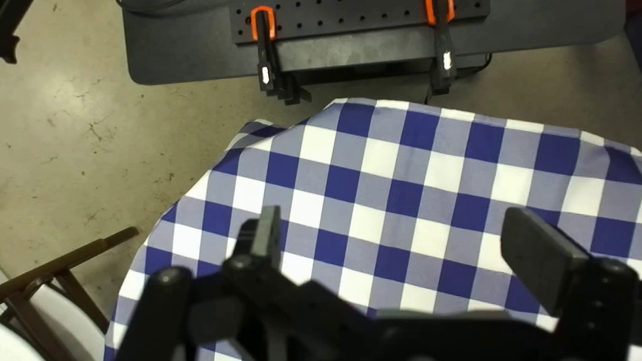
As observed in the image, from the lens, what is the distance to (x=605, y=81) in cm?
113.2

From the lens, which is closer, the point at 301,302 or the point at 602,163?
the point at 301,302

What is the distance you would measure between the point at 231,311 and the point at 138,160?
1488mm

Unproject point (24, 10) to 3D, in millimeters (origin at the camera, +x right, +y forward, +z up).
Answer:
(-349, 467, 201)

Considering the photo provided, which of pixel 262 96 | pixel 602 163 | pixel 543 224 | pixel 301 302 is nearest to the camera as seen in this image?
pixel 301 302

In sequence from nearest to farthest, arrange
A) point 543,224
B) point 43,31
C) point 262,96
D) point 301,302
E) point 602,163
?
point 301,302
point 543,224
point 602,163
point 262,96
point 43,31

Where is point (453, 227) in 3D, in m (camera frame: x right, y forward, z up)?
(0.164, 0.506, -0.059)

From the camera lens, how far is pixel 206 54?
0.556m

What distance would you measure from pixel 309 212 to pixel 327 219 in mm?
26

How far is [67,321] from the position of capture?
3.338 ft

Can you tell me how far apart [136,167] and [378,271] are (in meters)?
1.204

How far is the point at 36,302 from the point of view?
3.375 ft

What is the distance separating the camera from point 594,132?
1.156m

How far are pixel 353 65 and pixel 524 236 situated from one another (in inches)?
16.27

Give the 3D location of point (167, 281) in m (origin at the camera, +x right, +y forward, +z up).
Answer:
(-0.039, 0.103, -0.026)

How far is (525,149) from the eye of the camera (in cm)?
48.1

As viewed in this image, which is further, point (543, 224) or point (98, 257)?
point (98, 257)

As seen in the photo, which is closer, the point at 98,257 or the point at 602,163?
the point at 602,163

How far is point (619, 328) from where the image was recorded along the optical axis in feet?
0.286

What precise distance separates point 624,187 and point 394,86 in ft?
2.589

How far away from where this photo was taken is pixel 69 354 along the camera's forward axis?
99.7cm

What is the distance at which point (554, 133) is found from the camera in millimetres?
472

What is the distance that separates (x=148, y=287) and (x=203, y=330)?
19 millimetres
